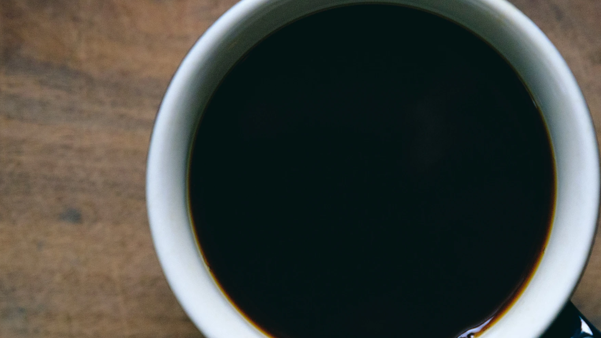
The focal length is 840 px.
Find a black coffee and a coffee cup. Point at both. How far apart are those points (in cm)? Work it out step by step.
Black coffee: at (372, 184), depth ≈ 17.7 cm
Coffee cup: at (535, 299), depth ≈ 15.9 cm
Offset in the image plane ≈ 3.8 cm
Depth offset = 17.7 - 15.9 = 1.8 cm
Total distance = √(offset in the image plane² + depth offset²) = √(3.8² + 1.8²) = 4.2 cm
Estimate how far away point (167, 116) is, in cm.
15.7
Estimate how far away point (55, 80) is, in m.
0.196
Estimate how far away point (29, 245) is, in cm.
19.6
